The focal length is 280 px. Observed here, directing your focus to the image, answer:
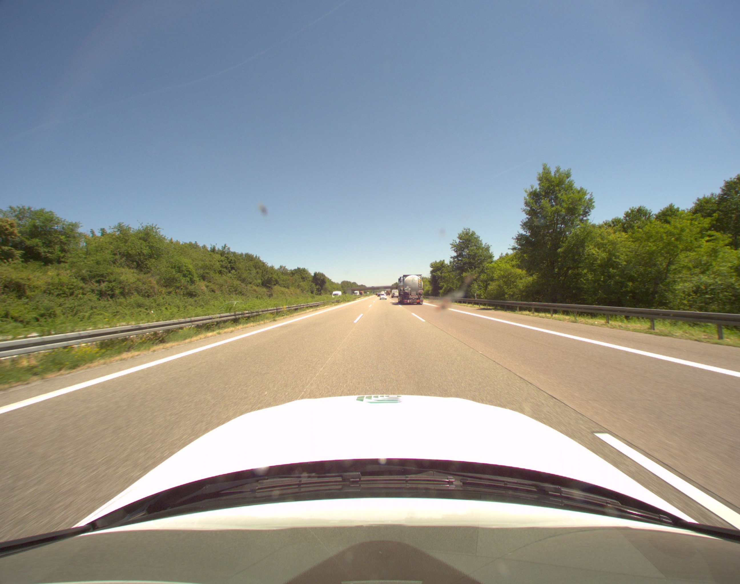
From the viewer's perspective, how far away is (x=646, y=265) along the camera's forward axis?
599 inches

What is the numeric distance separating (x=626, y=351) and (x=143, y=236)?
180 ft

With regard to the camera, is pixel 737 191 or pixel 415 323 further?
pixel 737 191

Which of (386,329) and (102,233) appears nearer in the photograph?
(386,329)

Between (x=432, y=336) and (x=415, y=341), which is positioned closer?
(x=415, y=341)

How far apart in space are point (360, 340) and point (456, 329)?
4.41 m

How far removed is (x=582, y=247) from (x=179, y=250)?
2284 inches

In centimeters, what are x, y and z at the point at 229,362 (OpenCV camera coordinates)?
(-335, 164, 638)

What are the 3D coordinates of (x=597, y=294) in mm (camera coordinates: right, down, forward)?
(13611, 250, 16957)

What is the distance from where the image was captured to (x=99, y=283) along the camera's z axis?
3108 centimetres

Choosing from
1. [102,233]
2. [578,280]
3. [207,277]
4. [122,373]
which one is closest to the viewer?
[122,373]

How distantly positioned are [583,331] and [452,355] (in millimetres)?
6446

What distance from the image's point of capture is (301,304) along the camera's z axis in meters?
26.0

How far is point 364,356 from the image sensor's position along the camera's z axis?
6.68 m

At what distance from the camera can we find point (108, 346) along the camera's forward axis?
315 inches

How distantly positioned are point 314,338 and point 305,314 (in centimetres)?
1234

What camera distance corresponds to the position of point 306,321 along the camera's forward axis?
1575 cm

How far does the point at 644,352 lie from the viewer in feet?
22.2

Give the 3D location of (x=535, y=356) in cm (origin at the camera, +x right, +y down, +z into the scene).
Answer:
(370, 150, 638)

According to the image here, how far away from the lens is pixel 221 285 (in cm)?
5474

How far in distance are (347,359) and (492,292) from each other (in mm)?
30253

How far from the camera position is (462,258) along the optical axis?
4270 centimetres

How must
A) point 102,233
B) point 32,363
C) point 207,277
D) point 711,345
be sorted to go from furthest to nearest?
point 207,277 → point 102,233 → point 711,345 → point 32,363
